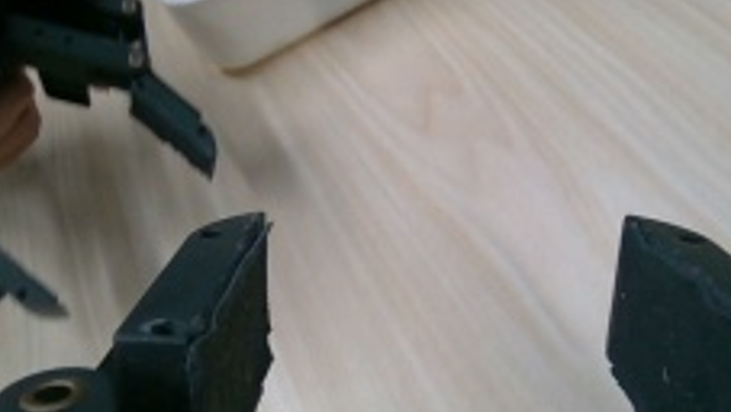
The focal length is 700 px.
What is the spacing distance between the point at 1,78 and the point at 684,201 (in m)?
0.246

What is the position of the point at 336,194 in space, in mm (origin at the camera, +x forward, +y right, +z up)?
(278, -11, 4)

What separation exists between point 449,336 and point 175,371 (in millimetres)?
165

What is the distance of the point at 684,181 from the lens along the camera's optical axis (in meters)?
0.233

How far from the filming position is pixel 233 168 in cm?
30.7

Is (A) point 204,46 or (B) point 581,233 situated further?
(A) point 204,46

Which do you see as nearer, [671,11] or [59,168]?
[671,11]

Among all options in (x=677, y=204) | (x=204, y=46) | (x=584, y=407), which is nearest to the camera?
(x=584, y=407)

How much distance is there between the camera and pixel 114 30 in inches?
10.14

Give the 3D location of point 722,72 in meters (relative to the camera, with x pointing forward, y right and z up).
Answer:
(0.255, 0.131, 0.049)

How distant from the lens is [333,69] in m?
0.328

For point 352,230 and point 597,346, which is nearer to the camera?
point 597,346

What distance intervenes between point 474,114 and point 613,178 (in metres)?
0.064

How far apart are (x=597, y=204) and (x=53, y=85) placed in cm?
20.2

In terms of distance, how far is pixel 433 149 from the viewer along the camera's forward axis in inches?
10.90

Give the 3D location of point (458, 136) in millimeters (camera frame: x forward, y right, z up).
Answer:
(276, 37, 27)

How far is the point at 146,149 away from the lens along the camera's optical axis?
0.335 m

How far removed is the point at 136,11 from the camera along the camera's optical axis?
0.259 m

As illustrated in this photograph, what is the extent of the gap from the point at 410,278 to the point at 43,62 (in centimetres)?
15.0

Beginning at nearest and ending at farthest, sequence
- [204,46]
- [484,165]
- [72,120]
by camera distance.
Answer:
[484,165], [204,46], [72,120]

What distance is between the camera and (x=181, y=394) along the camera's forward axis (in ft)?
0.229

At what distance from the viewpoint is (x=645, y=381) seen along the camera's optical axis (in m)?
0.091

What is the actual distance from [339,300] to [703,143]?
0.137 m
